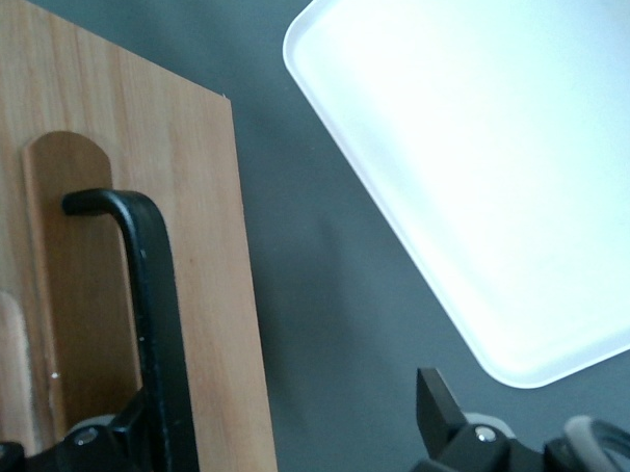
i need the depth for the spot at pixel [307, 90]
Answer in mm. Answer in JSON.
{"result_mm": 380}

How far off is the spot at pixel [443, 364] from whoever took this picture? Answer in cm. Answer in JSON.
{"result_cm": 34.5}

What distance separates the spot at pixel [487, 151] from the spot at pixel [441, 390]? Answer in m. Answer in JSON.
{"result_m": 0.253}

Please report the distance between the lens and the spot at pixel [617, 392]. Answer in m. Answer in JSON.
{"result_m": 0.295}

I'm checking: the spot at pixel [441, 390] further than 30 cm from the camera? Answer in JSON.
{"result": false}

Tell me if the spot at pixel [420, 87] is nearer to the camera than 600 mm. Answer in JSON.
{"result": true}

